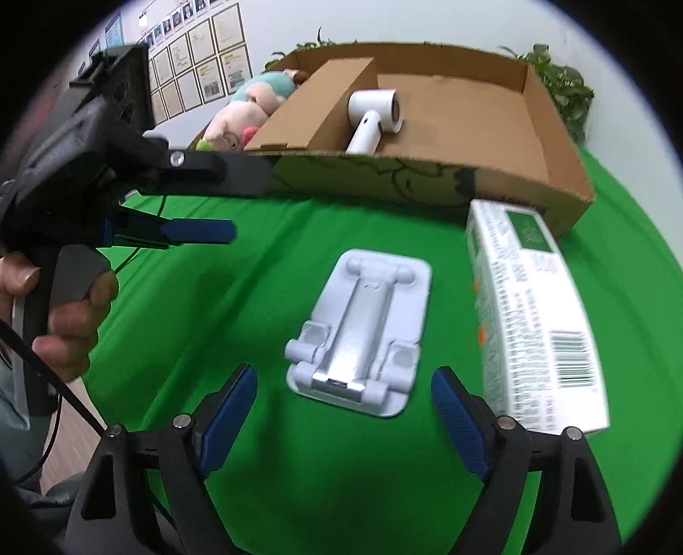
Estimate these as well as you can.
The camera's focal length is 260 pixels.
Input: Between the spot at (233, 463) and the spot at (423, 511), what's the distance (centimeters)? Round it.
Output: The distance is about 11 centimeters.
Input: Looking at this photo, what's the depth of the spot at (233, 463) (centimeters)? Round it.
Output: 12 centimeters from the camera.
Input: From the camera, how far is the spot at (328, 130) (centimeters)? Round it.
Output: 24 centimeters, roughly.
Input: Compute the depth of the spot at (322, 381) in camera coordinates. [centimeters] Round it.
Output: The camera is 13 centimeters from the spot at (322, 381).
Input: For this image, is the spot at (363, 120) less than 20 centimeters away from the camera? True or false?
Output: False.
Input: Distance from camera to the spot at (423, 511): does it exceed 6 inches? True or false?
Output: False.
